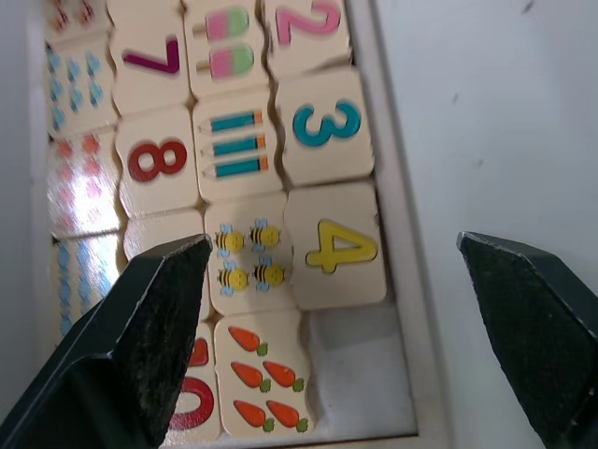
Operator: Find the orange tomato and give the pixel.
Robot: I can't see the orange tomato here.
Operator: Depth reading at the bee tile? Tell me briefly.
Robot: Close to 11 centimetres.
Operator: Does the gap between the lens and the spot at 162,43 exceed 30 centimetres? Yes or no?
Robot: no
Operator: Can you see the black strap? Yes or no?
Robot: no
